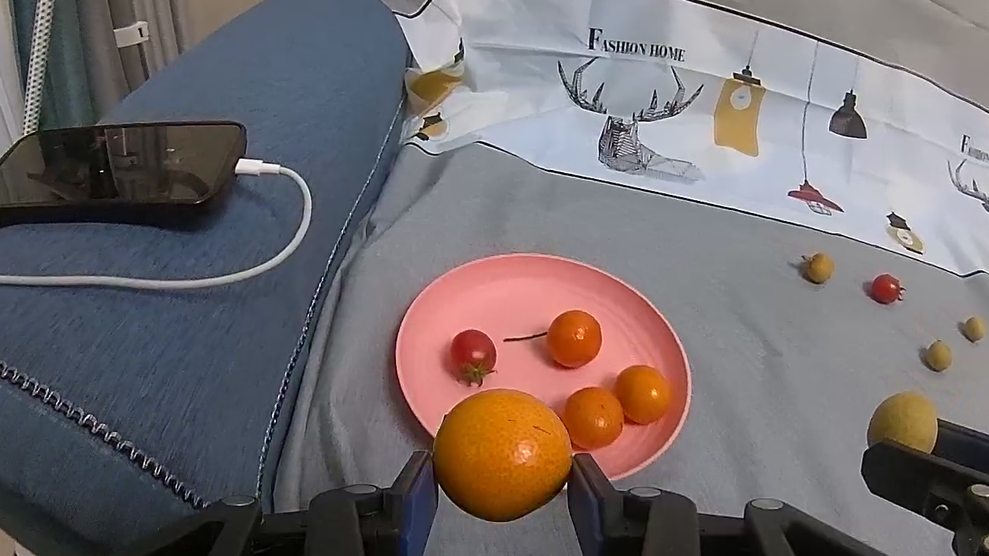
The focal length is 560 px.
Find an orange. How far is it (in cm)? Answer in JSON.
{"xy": [502, 450], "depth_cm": 13.7}
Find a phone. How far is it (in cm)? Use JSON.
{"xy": [157, 171], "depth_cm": 23.5}
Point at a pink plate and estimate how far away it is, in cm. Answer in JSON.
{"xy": [502, 297], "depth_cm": 42.6}
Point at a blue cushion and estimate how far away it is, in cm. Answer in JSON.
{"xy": [90, 416], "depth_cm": 17.1}
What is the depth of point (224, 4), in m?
0.79
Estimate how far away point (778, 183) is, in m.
0.61
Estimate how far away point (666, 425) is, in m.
0.35
